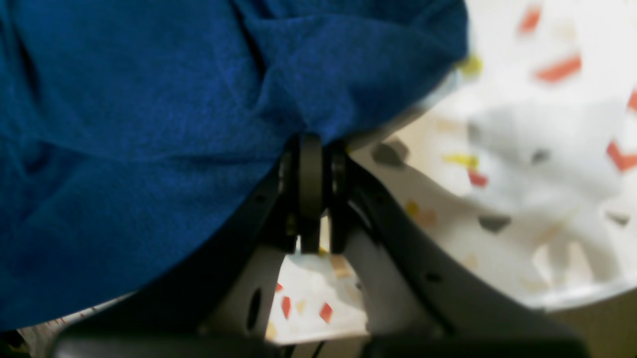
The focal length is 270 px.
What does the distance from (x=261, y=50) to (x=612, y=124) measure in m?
0.123

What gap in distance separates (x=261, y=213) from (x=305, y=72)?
0.181ft

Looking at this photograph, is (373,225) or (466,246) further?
(466,246)

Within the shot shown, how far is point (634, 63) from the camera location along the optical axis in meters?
0.078

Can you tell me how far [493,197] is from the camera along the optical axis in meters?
0.103

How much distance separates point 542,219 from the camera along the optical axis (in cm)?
9.8

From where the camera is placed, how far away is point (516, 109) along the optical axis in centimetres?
9.2

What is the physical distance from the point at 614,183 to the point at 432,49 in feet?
0.242

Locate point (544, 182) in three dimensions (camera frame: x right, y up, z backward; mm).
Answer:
(79, -1, -95)

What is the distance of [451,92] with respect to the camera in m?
0.097

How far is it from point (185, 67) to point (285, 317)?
0.469 ft

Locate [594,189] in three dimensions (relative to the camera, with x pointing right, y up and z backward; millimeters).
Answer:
(92, -3, -90)

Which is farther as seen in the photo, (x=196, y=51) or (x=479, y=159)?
(x=196, y=51)

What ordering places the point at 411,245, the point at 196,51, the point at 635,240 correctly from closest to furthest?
the point at 411,245
the point at 635,240
the point at 196,51

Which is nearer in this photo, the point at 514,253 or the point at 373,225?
the point at 373,225

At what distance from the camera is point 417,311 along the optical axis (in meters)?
0.054

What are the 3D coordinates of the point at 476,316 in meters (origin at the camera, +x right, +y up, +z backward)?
(0.028, -0.025, -0.049)

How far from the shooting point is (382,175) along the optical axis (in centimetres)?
11.8

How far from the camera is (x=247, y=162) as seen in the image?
12.6 cm

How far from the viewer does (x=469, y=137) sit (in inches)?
3.94

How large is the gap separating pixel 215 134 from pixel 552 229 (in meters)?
0.139

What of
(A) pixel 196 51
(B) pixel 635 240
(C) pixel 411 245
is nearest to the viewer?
(C) pixel 411 245

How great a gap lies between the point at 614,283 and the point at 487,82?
8.3 centimetres
